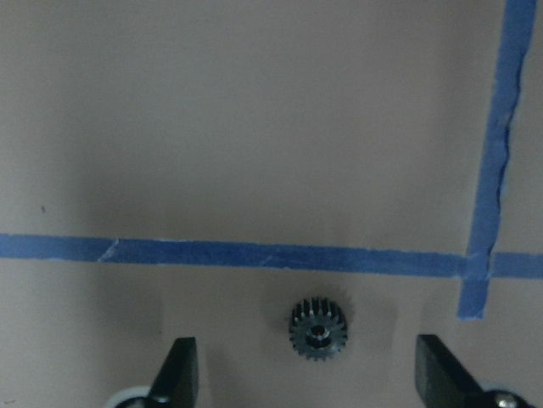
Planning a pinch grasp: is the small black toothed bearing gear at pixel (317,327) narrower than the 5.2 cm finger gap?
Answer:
yes
